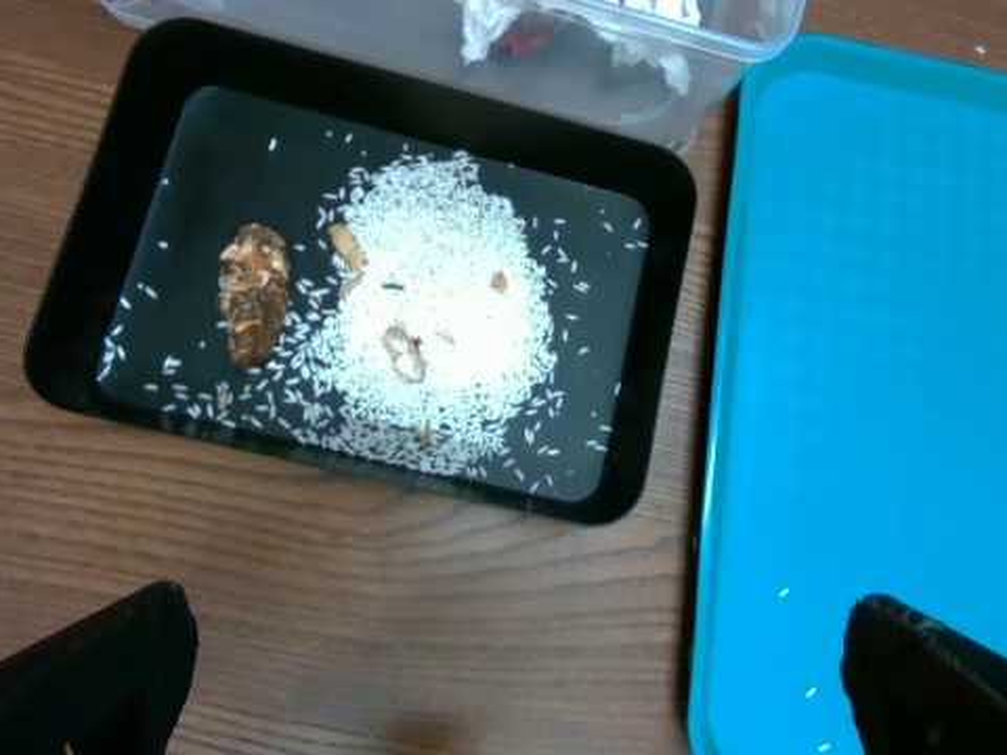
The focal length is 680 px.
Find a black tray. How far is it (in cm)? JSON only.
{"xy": [223, 91], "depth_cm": 34.3}
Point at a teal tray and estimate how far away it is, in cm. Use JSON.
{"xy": [961, 198], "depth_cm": 39.5}
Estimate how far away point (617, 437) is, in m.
0.340
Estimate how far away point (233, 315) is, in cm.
31.0
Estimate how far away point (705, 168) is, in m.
0.378
